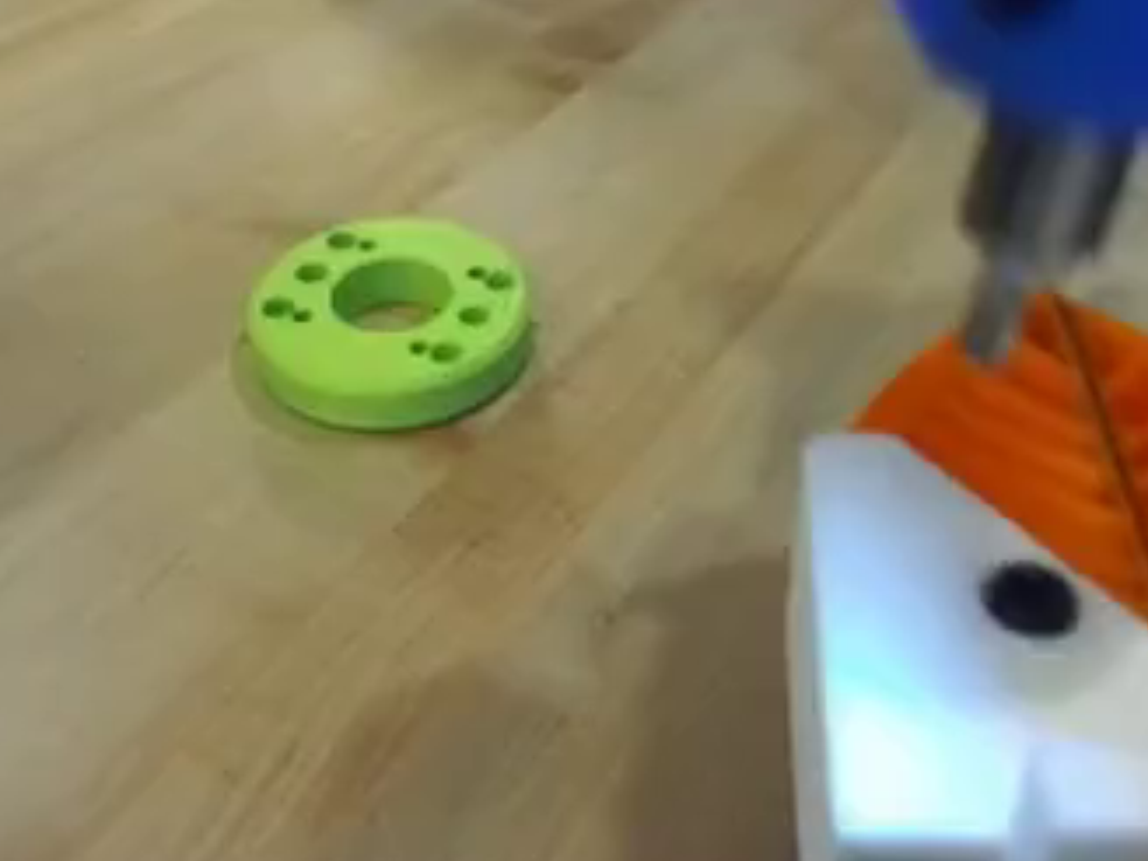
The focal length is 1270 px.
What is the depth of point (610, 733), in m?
0.316
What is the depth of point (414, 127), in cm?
52.7
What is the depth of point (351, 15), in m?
0.600
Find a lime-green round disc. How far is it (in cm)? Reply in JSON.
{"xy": [386, 316], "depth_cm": 42.9}
